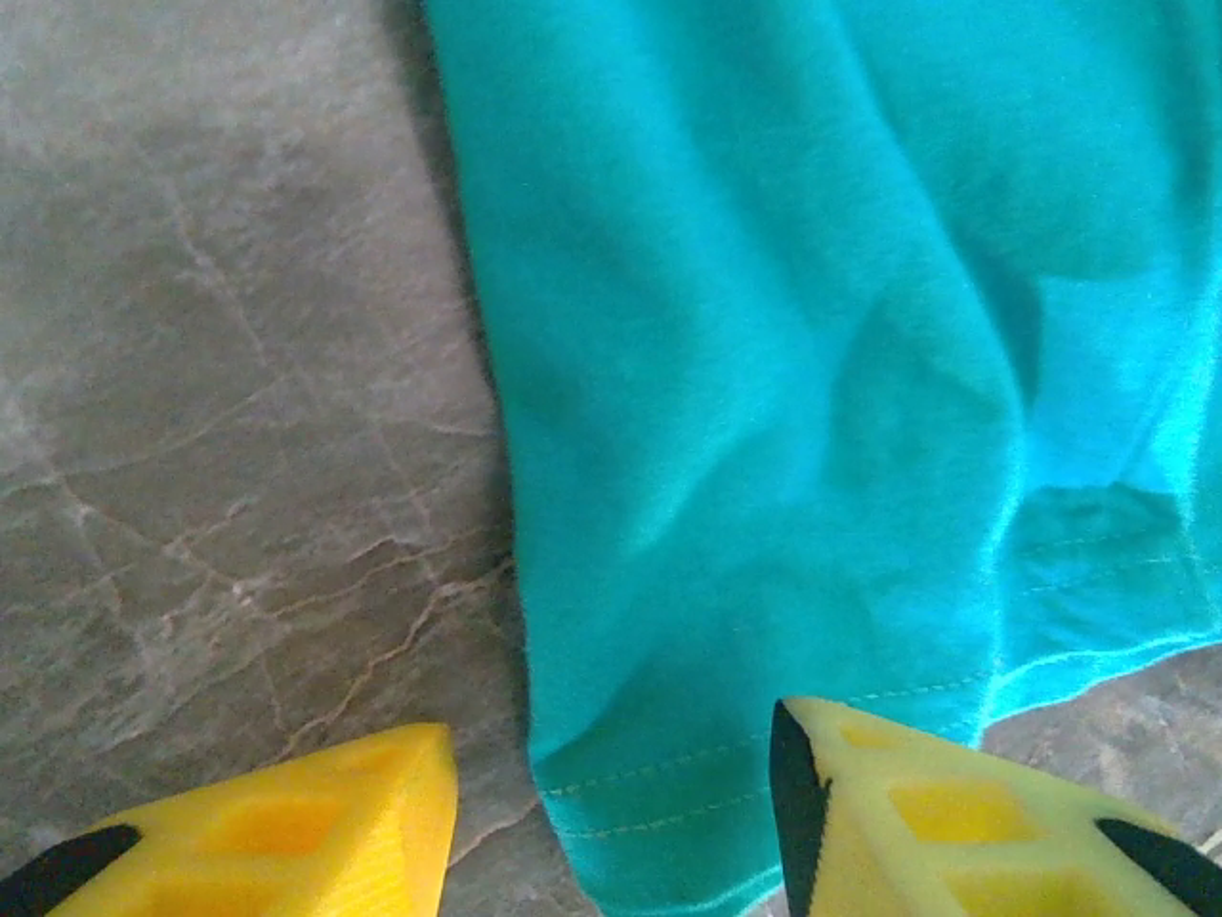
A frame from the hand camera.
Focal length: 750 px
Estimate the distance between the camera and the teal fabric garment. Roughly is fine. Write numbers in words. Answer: eleven centimetres
